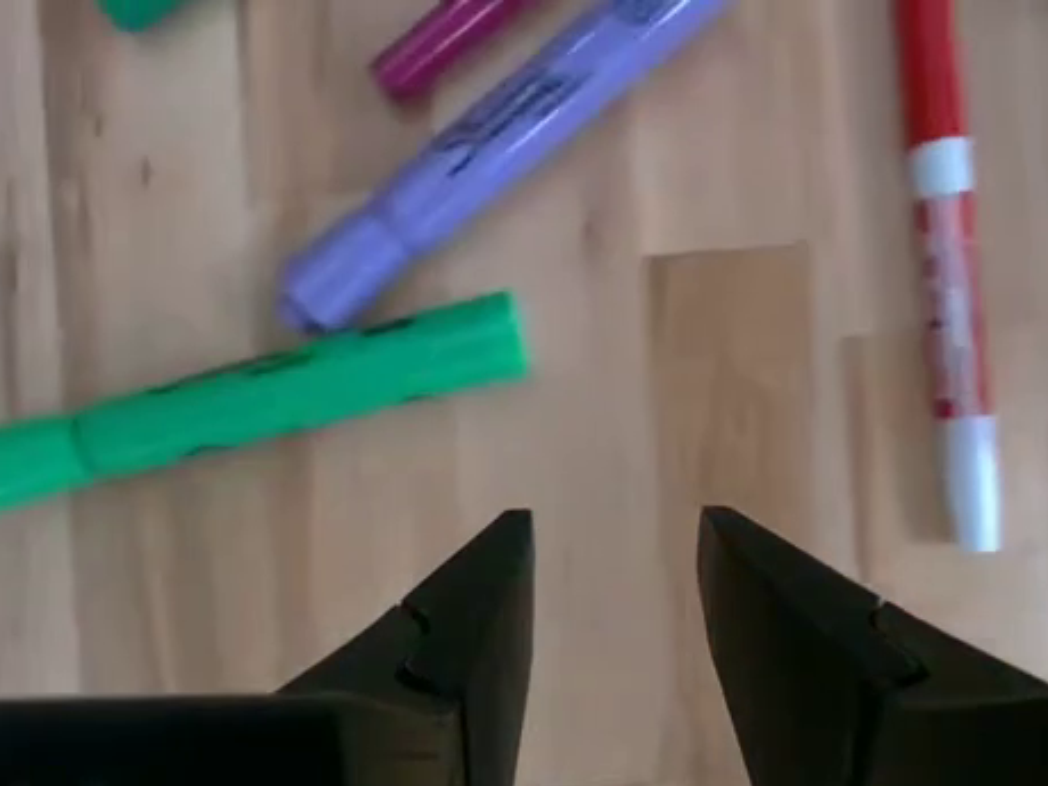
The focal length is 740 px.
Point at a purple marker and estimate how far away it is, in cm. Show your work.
Pixel: (623, 37)
Endpoints: (469, 111), (523, 176)
Span in the image = sqrt((523 - 469)^2 + (176 - 111)^2) = 85 px
Real span: about 1.7 cm
Depth = focal length * real span / span in the image = 740 * 1.7 / 85 = 14.8 cm
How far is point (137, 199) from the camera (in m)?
0.165
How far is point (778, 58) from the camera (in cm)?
16.8
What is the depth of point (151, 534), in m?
0.164
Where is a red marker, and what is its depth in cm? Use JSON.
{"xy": [431, 37], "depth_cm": 15.9}
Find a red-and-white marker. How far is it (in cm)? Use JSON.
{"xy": [942, 162], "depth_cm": 16.0}
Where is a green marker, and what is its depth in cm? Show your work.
Pixel: (445, 351)
Endpoints: (227, 367), (246, 442)
Span in the image = sqrt((246 - 227)^2 + (442 - 367)^2) = 77 px
Real span: about 1.6 cm
Depth = focal length * real span / span in the image = 740 * 1.6 / 77 = 15.4 cm
